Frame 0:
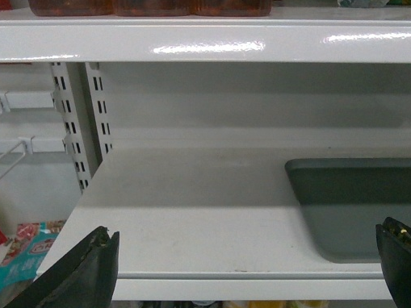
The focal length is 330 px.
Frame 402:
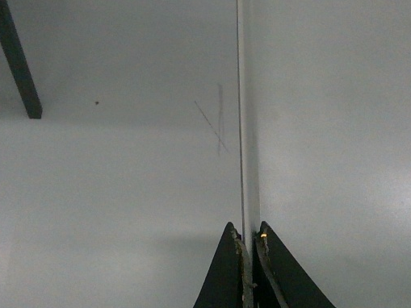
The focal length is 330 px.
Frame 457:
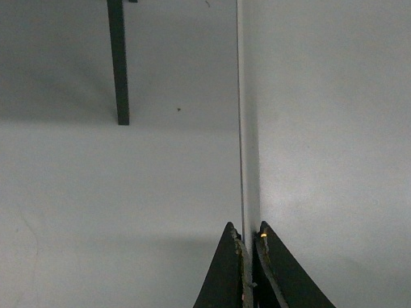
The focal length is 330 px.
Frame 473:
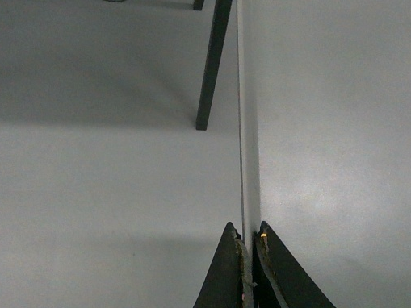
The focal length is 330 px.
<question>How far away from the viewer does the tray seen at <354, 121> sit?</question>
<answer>Somewhere near 12.5 cm.</answer>
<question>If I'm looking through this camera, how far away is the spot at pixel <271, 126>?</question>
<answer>Its depth is about 12.0 cm.</answer>
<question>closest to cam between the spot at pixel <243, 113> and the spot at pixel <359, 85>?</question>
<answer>The spot at pixel <243, 113> is nearer the lens.</answer>
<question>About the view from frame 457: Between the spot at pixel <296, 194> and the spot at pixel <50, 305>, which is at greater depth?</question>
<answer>The spot at pixel <50, 305> sits farther back.</answer>
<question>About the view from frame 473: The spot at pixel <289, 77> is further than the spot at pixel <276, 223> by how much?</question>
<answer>by 2.3 cm</answer>
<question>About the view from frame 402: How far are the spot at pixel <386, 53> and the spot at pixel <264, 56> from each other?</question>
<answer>It comes to 5.4 cm.</answer>
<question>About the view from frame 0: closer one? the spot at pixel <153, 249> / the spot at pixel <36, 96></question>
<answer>The closer one is the spot at pixel <153, 249>.</answer>
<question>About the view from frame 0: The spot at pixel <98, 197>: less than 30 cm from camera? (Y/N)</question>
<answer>N</answer>
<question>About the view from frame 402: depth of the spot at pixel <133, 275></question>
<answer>Close to 87.4 cm.</answer>
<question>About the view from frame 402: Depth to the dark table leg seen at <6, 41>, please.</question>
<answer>It's about 84.0 cm away.</answer>
